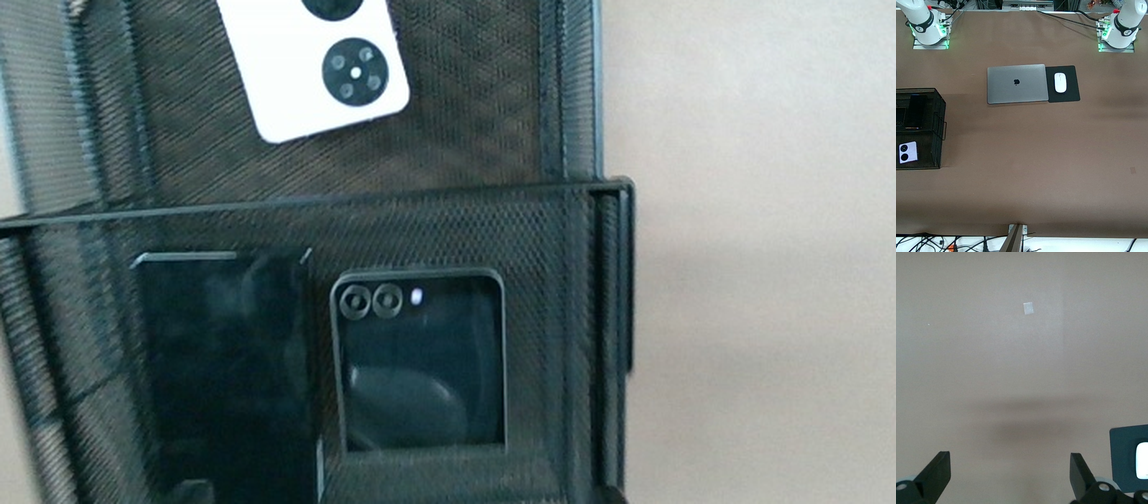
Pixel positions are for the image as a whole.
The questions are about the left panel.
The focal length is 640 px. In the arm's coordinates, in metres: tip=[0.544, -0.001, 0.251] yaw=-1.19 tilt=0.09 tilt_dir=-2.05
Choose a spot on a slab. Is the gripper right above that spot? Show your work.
Slab: pixel (225, 383)
Spot straight below the gripper: (406, 296)
Error right in the image ≈ -0.077 m
Error up in the image ≈ -0.007 m
Image right, in the arm's axes = (cos(yaw), sin(yaw)) = (cos(-1.19), sin(-1.19)) = (0.372, -0.928)
Image up, in the arm's axes = (-sin(yaw), cos(yaw)) = (0.928, 0.372)
Move = error right * image right + error up * image up = -0.077 * (0.372, -0.928) + (-0.007) * (0.928, 0.372) = (-0.035, 0.069) m
Goal = tip + move = (0.544, -0.001) + (-0.035, 0.069) = (0.509, 0.068) m
Length of the move = sqrt((-0.035)^2 + 0.069^2) = 0.077 m
Lined up (within 0.02 m)? 0.077 >= 0.02, so no
